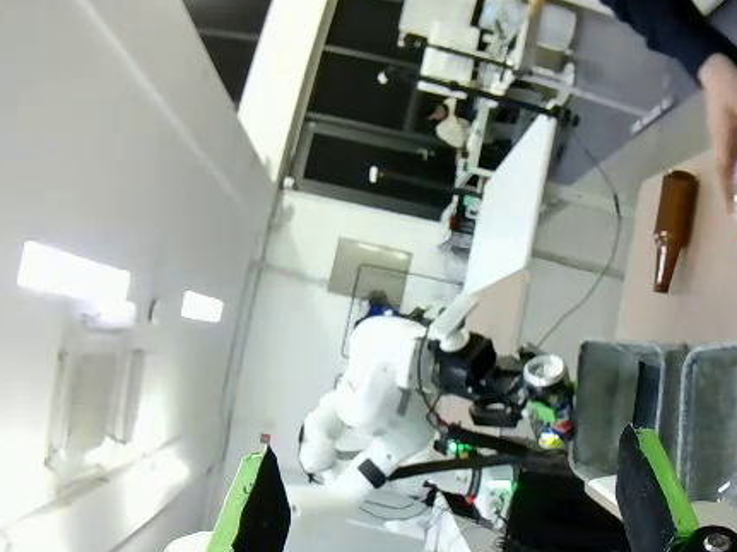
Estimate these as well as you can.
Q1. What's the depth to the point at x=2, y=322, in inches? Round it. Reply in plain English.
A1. The distance between the lens and the point at x=2, y=322 is 85 inches.

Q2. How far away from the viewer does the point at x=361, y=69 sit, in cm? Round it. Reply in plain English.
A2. The point at x=361, y=69 appears at a camera distance of 607 centimeters.

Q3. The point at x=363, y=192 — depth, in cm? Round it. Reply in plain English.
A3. From the viewpoint of this photo, the point at x=363, y=192 is 597 centimeters away.

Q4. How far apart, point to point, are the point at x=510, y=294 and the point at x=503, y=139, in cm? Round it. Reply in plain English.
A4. Going straight from the point at x=510, y=294 to the point at x=503, y=139 covers 347 centimeters.

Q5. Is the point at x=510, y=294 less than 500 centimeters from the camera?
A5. Yes

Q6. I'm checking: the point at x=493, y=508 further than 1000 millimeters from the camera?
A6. Yes

